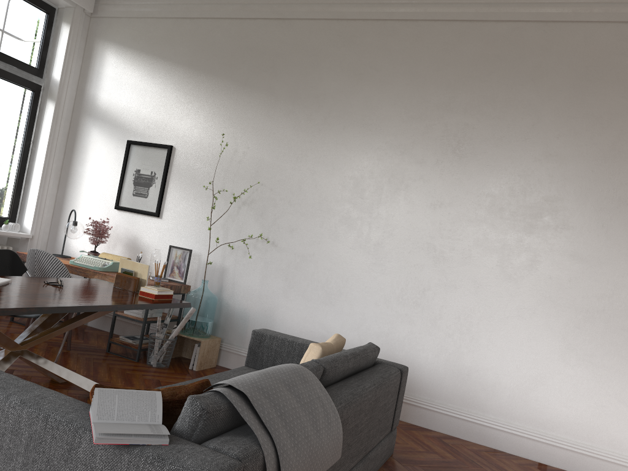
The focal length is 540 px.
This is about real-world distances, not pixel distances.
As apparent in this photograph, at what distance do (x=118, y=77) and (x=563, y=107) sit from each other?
16.0ft

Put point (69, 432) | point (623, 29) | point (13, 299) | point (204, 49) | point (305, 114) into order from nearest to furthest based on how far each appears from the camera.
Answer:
point (69, 432), point (13, 299), point (623, 29), point (305, 114), point (204, 49)

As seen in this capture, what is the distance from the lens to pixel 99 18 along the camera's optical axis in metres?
6.64

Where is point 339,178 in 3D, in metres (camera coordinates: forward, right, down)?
(5.29, 0.25, -0.67)

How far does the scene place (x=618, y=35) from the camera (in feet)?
14.6

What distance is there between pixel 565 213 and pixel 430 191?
1.14 metres

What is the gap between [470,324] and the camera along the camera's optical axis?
4721mm

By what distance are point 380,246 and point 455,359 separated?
47.5 inches

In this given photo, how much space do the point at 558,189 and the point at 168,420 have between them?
378 cm

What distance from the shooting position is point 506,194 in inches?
185

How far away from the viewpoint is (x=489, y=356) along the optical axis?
464 centimetres

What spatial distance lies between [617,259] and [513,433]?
1.65 meters

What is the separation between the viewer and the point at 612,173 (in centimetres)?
439

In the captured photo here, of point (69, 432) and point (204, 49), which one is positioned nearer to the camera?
point (69, 432)

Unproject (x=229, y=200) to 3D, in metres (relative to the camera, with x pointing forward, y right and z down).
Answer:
(5.74, -0.89, -0.50)

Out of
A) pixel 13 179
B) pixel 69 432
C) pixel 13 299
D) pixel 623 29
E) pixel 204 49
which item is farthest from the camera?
pixel 13 179

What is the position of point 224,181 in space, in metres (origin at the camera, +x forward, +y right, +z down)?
(5.78, -0.95, -0.70)

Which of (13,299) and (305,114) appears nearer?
(13,299)

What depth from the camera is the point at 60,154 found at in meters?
6.63

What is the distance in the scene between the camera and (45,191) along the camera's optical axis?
6498mm

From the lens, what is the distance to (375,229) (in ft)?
16.8

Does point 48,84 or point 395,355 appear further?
point 48,84

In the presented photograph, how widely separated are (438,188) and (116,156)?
377cm
